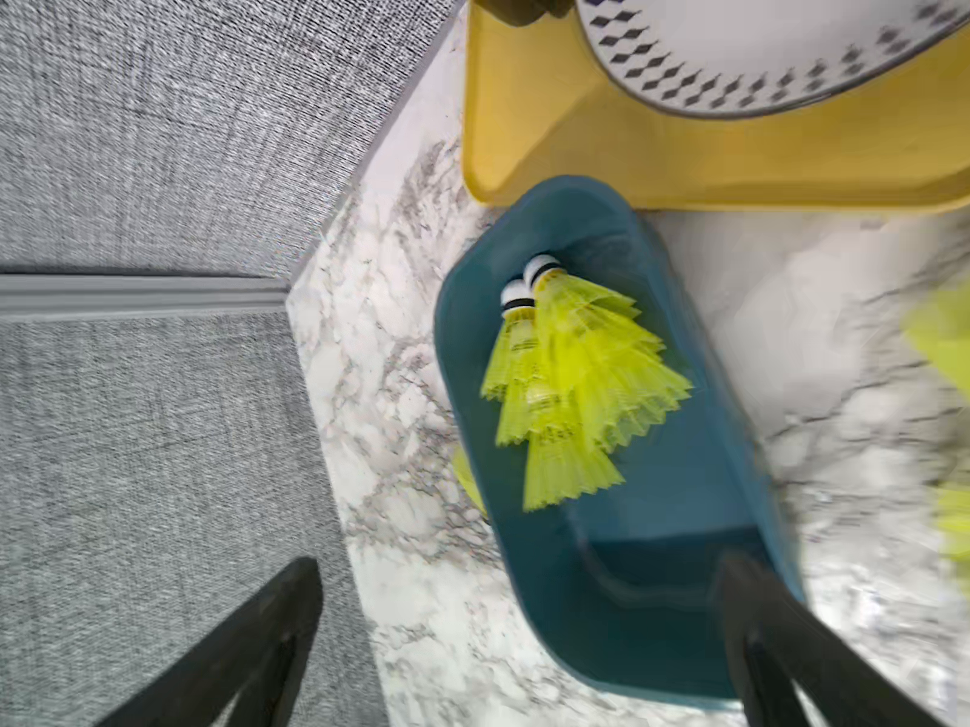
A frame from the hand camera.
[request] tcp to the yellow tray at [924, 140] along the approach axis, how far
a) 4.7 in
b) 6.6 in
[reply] a
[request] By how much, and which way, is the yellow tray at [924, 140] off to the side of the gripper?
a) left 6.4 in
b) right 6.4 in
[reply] b
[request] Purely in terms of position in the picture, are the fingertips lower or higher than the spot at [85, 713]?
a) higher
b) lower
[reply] a
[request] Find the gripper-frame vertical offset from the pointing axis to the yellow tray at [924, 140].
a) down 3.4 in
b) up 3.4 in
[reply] b
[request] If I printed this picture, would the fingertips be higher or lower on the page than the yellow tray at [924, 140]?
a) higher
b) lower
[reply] b
